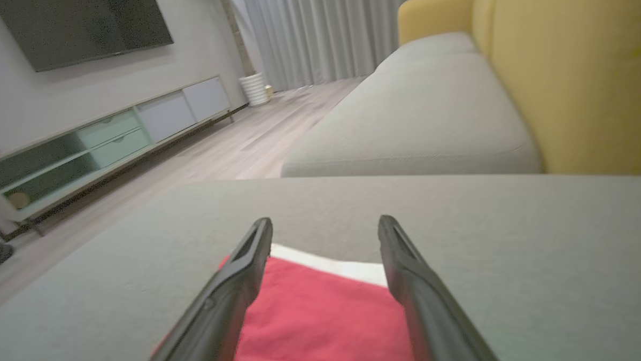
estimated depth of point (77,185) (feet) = 5.6
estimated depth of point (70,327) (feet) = 0.9
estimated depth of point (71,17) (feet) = 6.4
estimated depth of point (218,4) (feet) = 10.9
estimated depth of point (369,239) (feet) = 0.9
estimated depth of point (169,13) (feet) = 9.0
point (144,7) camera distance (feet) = 8.1
